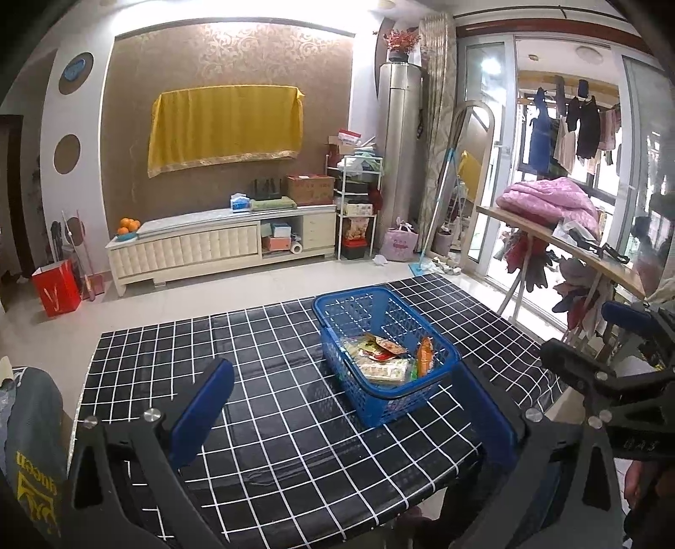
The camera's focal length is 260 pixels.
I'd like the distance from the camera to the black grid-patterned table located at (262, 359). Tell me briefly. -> About 0.51 meters from the camera.
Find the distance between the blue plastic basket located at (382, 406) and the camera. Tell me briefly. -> Roughly 0.34 meters from the viewpoint.
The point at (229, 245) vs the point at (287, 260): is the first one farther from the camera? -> No
